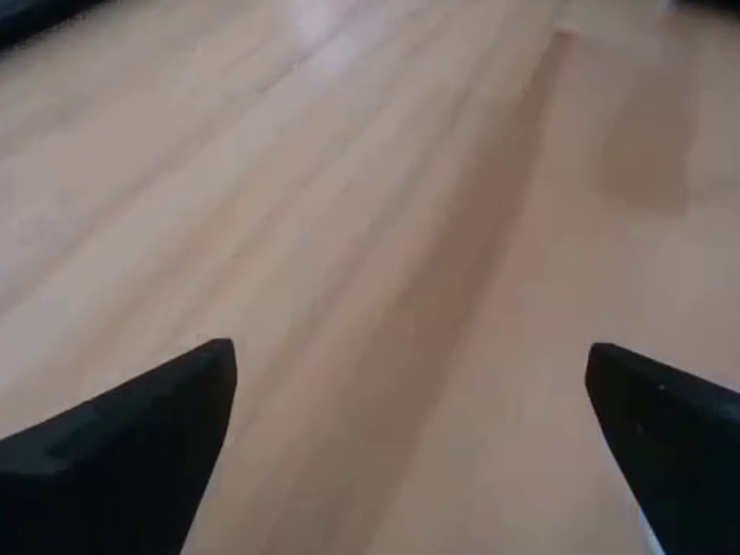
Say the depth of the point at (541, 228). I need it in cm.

About 21.7 cm

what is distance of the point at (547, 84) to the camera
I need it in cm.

About 28.9 cm

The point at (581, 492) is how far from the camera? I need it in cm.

About 15.0 cm

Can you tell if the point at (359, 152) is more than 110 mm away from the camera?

Yes

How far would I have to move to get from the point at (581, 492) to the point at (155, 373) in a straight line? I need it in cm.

About 12.7 cm

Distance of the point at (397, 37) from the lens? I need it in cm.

About 31.0 cm

